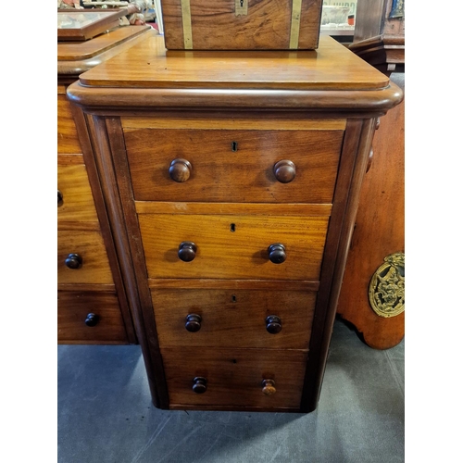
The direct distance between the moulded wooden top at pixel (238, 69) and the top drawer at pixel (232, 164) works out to 16.0 cm.
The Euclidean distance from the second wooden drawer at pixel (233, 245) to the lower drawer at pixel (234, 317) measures 18.3 cm.
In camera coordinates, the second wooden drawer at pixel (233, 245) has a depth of 101.3 cm.
